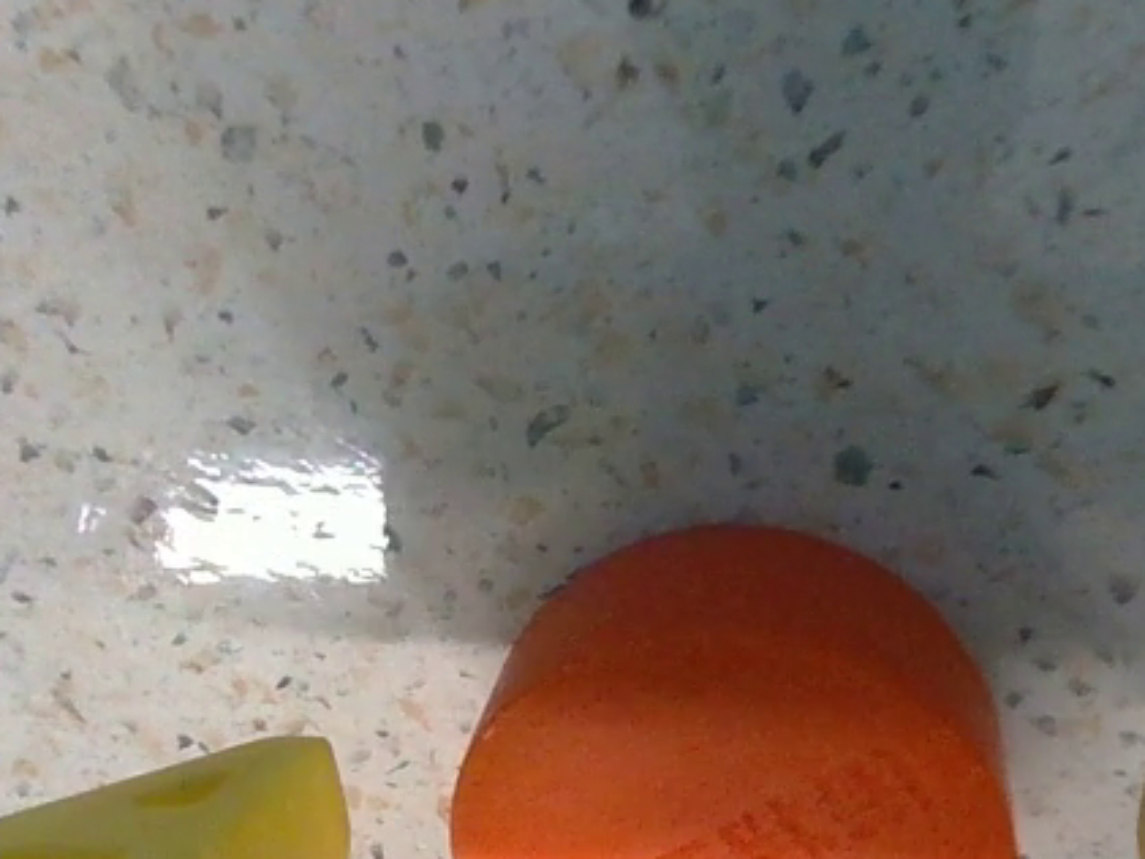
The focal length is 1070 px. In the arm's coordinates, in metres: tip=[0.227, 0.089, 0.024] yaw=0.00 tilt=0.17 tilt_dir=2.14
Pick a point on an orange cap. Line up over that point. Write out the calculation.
Orange cap: at (730, 819)
Spot straight below the gripper: (740, 789)
Offset right in the image ≈ 0.000 m
Offset up in the image ≈ 0.000 m
Image right, in the arm's axes = (cos(yaw), sin(yaw)) = (cos(0.00), sin(0.00)) = (1.000, 0.000)
Image up, in the arm's axes = (-sin(yaw), cos(yaw)) = (0.000, 1.000)
Move = offset right × image right + offset up × image up = 0.000 × (1.000, 0.000) + 0.000 × (0.000, 1.000) = (0.000, 0.000) m
New position = tip + move = (0.227, 0.089) + (0.000, 0.000) = (0.227, 0.089) m
Distance to move = √(0.000² + 0.000²) = 0.000 m
Already lined up (within 0.02 m)? 0.000 < 0.02, so yes
